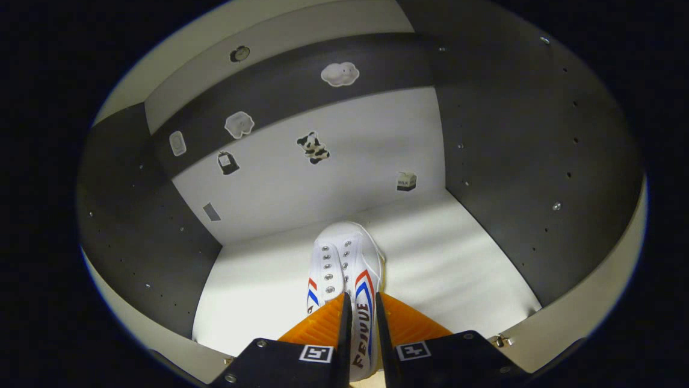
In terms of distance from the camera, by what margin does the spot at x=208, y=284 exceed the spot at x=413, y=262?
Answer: 0.053 meters
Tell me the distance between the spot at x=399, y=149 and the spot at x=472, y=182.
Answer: 0.121 meters
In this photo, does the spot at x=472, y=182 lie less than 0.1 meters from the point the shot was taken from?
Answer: no
